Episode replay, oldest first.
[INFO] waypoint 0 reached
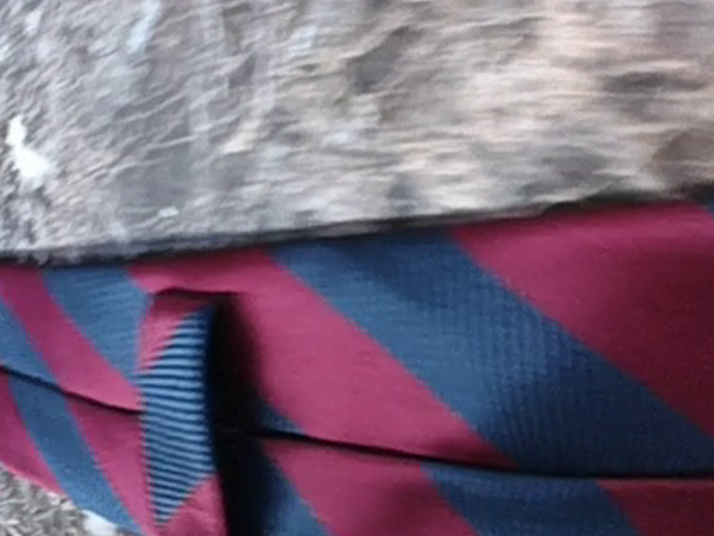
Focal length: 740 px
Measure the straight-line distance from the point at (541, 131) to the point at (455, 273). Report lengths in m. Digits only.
0.020
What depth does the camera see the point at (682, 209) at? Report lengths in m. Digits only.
0.075
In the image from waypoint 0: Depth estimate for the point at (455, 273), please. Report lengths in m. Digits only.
0.089
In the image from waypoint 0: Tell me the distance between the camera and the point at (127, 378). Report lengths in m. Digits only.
0.125
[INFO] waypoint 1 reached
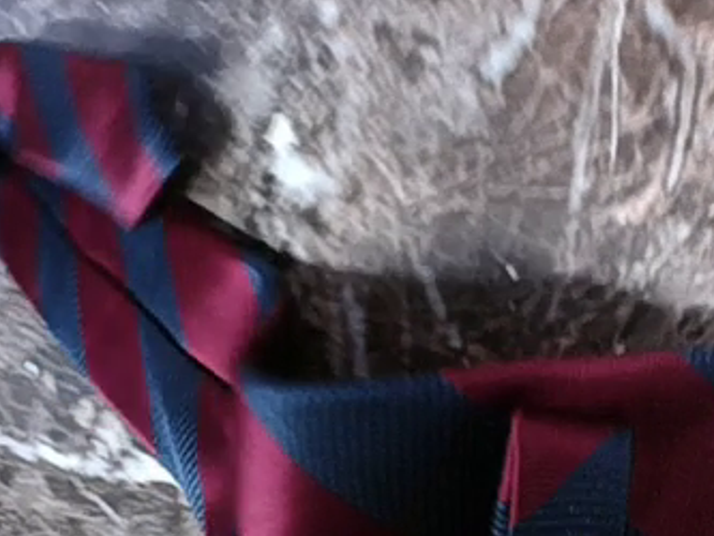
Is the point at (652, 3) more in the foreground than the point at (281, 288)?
yes
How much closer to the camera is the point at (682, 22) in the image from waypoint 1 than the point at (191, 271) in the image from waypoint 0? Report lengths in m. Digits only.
0.024
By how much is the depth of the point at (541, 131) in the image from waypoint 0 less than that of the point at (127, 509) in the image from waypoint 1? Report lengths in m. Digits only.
0.082
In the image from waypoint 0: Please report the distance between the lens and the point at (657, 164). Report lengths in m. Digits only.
0.078
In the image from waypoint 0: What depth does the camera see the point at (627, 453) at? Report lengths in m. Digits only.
0.081
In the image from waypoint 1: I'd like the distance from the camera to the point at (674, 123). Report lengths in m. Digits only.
0.091
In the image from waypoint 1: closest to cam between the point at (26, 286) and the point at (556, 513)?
point at (556, 513)
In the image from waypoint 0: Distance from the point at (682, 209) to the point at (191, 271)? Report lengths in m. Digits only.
0.073
